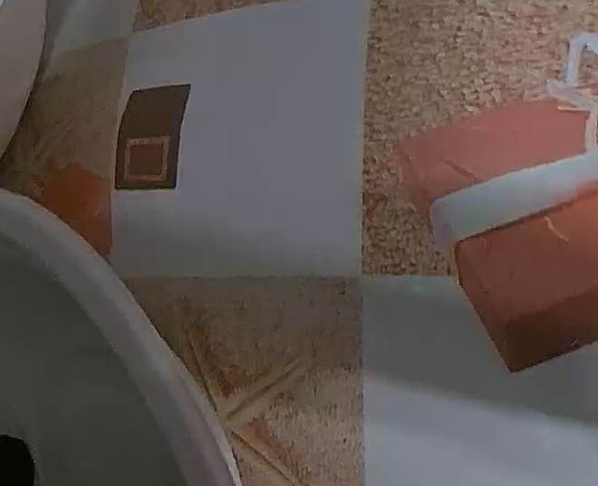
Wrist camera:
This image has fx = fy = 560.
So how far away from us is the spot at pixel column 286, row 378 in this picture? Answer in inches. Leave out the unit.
4.9
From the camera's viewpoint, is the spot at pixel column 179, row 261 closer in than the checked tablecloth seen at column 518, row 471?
No
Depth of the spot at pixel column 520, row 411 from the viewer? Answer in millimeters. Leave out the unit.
106
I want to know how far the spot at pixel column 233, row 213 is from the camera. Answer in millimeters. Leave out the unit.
133
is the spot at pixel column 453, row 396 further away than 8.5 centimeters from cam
Yes
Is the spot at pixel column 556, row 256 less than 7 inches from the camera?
Yes
